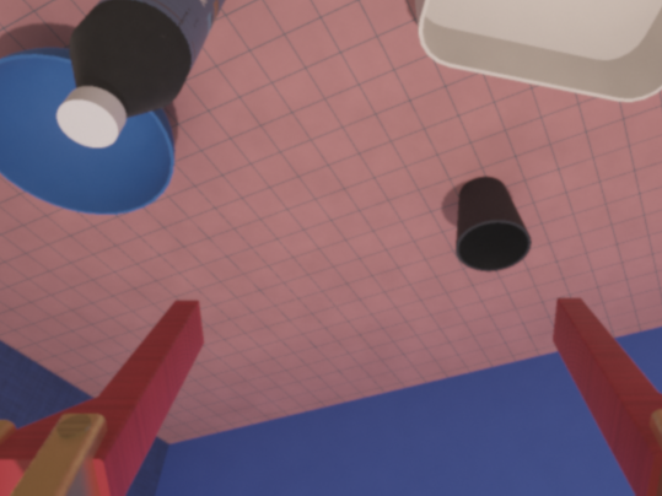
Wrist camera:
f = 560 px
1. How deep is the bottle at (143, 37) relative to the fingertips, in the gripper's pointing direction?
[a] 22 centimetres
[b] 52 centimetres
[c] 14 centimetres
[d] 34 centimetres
[a] 22 centimetres
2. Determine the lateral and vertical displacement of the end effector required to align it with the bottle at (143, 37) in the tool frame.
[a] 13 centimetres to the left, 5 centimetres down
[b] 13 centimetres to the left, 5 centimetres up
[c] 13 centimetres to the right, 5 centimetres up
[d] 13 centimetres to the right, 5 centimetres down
[b] 13 centimetres to the left, 5 centimetres up
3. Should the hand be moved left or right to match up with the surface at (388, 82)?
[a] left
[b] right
[b] right
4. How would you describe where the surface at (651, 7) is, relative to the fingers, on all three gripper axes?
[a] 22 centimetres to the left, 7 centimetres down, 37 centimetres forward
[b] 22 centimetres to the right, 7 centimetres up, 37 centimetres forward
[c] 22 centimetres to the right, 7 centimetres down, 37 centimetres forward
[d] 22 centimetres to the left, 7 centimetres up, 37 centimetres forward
[b] 22 centimetres to the right, 7 centimetres up, 37 centimetres forward
